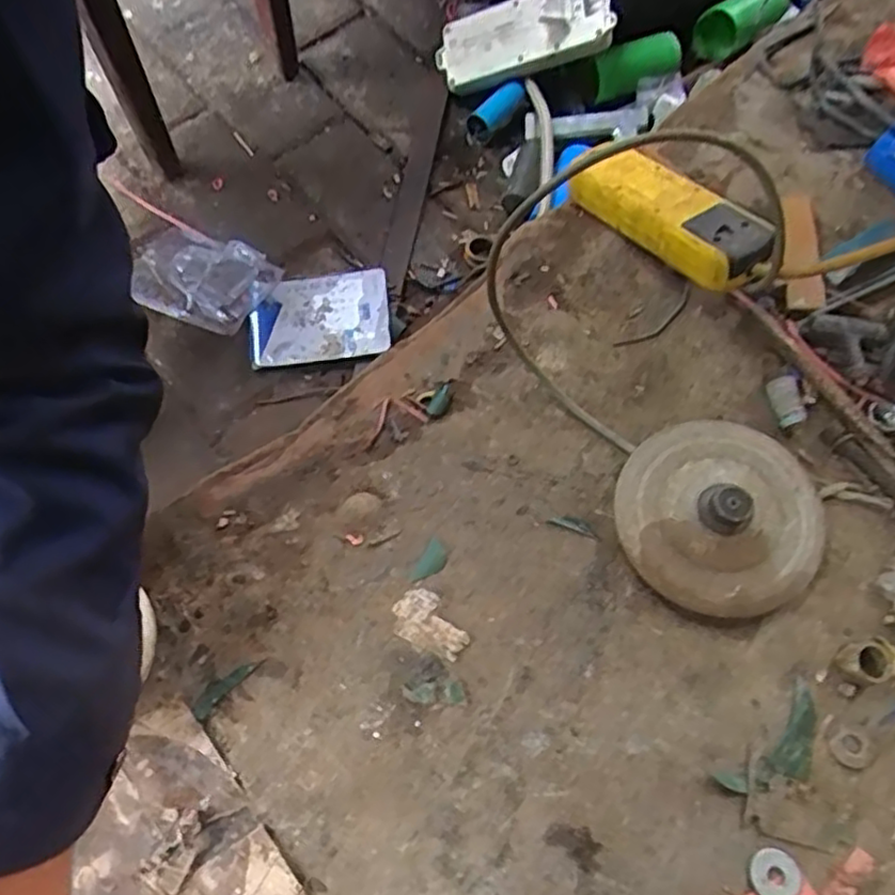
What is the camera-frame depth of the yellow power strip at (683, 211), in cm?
56.6
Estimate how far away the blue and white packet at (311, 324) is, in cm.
75.0
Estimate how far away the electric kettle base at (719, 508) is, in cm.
49.3
